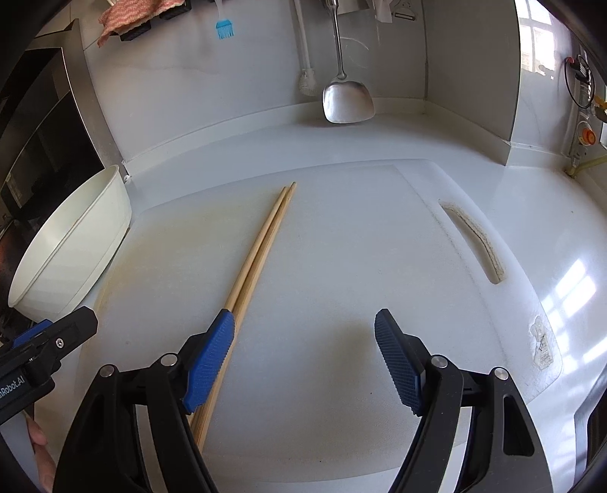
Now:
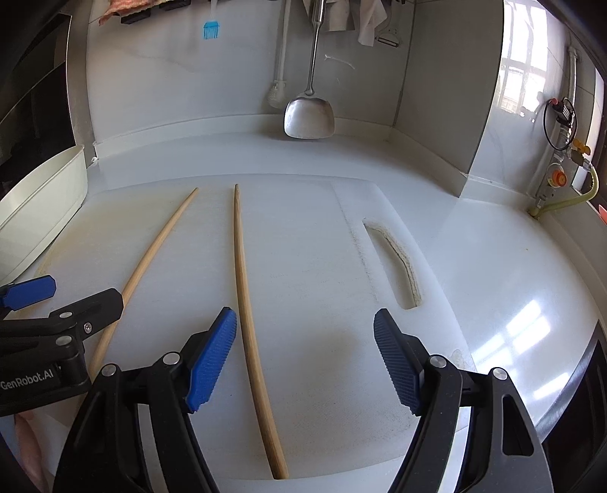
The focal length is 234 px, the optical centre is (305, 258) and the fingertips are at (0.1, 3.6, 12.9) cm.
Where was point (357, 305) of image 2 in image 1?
[454, 287]
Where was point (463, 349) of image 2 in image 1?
[542, 315]
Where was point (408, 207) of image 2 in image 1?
[465, 182]
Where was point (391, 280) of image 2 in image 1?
[477, 257]
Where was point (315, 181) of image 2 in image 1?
[380, 166]
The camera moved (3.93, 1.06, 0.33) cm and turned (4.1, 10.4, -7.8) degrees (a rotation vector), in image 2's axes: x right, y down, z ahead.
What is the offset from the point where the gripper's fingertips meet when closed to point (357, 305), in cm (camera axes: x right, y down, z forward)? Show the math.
Same point in image 1: (454, 287)
Lens distortion: too large to triangulate
Depth ≈ 14.0 cm
Right of the camera = (x - centre x) · depth / focal length = (357 - 305) · 14.0 / 234 = 3.1 cm
Down from the camera = (y - centre y) · depth / focal length = (305 - 258) · 14.0 / 234 = 2.8 cm
Offset = (right, down, depth) - fingertips = (3.1, 2.8, 14.0) - (0.1, 3.6, 12.9) = (3.0, -0.8, 1.1) cm
Is that point where the fingertips would close? maybe
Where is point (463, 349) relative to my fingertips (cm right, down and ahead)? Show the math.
Same point in image 1: (542, 315)
Lens distortion: too large to triangulate
Depth ≈ 12.1 cm
Right of the camera ≈ 10.5 cm
Down from the camera ≈ 6.0 cm
Offset = (right, down, depth) - fingertips = (10.5, 6.0, 12.1) - (0.1, 3.6, 12.9) = (10.4, 2.4, -0.8) cm
Is that point where the fingertips would close? no
